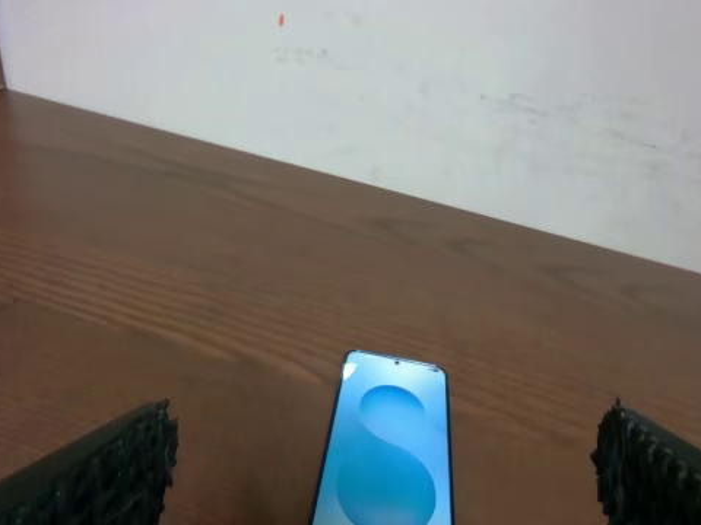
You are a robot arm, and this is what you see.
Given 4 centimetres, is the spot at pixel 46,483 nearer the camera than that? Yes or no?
no
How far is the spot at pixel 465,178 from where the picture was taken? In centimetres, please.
approx. 58.0 centimetres
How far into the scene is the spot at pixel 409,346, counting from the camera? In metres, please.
approx. 0.367 metres
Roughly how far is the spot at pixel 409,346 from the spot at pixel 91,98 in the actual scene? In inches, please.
approx. 20.7 inches
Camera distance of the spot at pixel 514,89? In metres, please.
approx. 0.519 metres
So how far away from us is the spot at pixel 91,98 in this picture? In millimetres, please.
approx. 623 millimetres
